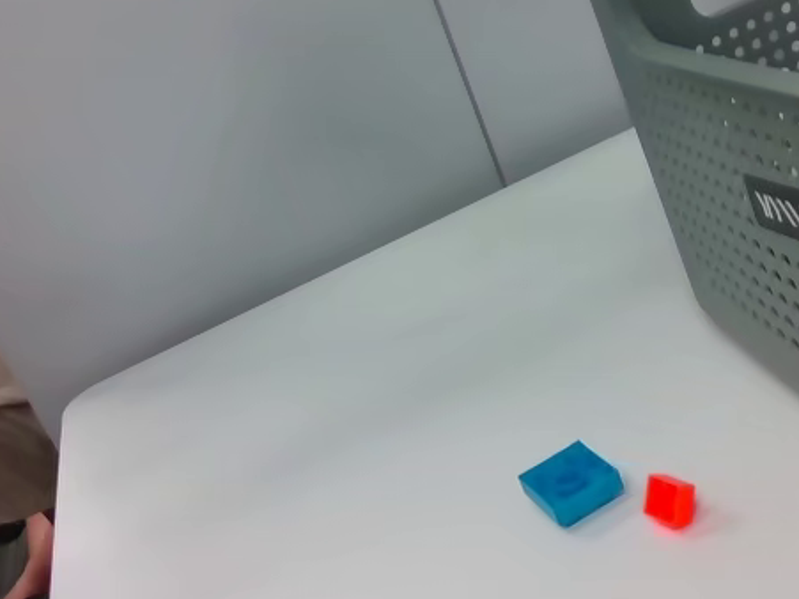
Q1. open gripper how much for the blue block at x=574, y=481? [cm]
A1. Around 3.4 centimetres, I'd say.

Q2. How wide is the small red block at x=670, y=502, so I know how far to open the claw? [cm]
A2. It measures about 1.8 centimetres.

